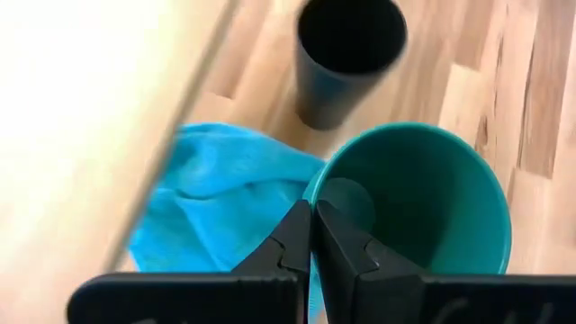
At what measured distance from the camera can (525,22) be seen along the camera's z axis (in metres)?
0.358

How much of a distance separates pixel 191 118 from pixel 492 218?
0.939 feet

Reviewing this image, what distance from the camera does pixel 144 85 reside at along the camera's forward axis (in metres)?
0.169

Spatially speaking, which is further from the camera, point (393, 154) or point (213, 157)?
point (213, 157)

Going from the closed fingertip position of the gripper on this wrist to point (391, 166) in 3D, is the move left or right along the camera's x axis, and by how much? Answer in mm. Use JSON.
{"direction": "right", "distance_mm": 41}

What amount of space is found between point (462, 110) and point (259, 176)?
9.70 inches

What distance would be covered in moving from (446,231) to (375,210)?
0.043 meters

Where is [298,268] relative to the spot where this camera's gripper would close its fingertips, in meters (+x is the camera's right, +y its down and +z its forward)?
(-0.008, 0.002, -0.049)

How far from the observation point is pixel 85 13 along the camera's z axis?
0.584 feet

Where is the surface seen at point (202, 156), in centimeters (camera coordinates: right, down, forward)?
(-7.9, -0.8, 26.3)

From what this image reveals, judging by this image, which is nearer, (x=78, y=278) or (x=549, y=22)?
(x=78, y=278)

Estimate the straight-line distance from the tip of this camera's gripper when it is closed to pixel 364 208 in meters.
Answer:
0.068

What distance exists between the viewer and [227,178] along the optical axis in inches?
9.88

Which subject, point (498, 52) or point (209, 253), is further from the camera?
point (498, 52)

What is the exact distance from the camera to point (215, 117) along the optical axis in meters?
0.318

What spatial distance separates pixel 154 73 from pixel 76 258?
109mm

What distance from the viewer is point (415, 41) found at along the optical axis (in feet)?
1.142

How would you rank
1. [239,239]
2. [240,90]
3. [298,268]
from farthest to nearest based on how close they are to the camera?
[240,90] → [239,239] → [298,268]

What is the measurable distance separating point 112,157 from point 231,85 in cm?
19.1

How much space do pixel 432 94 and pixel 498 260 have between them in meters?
0.269

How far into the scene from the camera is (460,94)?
0.334 meters

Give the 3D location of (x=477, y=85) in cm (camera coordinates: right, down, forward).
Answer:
(21.9, -9.3, 33.7)

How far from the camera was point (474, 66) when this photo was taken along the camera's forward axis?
0.343 m

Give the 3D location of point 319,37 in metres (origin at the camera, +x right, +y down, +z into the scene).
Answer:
(0.024, -0.107, 0.243)

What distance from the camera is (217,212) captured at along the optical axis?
0.244 m

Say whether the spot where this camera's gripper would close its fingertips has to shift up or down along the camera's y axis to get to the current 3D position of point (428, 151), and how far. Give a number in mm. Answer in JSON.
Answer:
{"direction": "up", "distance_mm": 25}

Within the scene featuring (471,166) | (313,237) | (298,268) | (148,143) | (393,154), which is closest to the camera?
(298,268)
